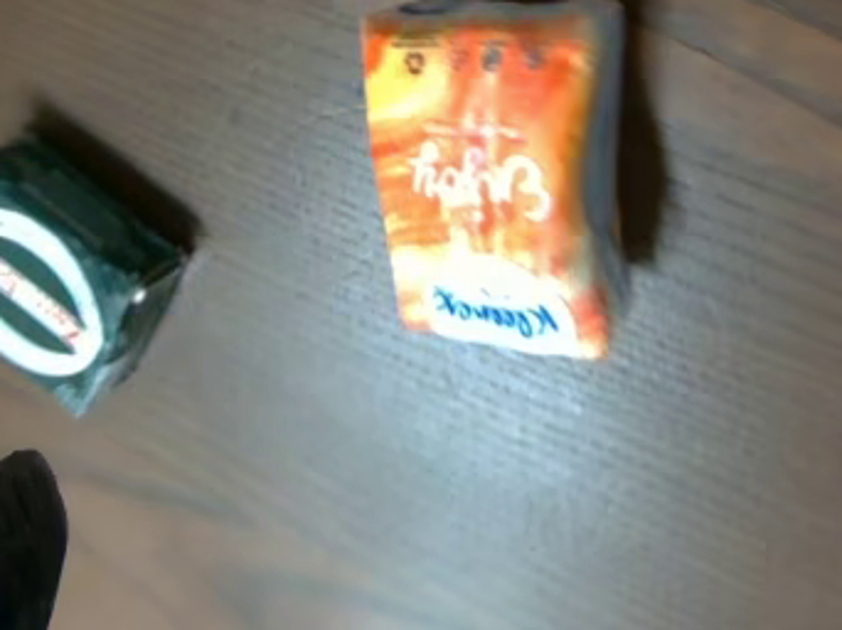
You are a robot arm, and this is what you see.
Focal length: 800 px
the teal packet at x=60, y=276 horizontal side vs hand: left
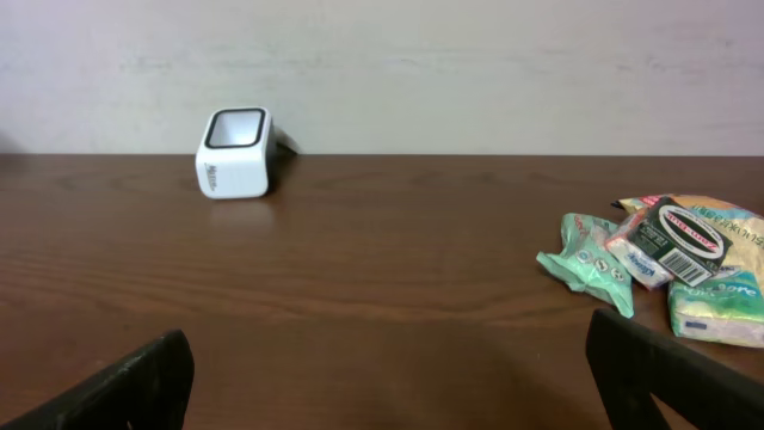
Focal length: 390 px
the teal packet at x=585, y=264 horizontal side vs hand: right
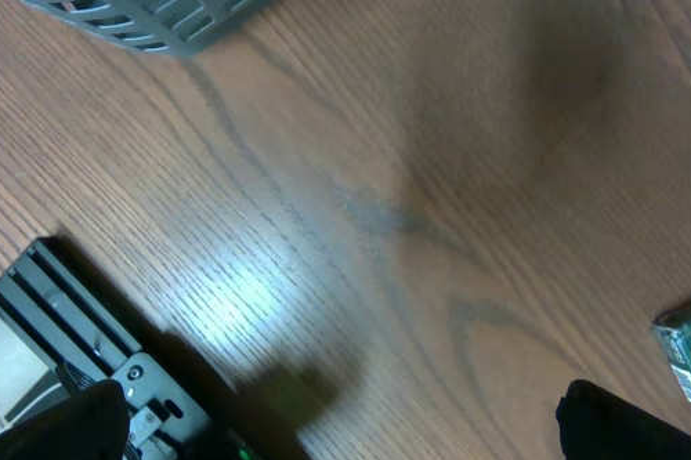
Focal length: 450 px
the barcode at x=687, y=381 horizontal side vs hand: right
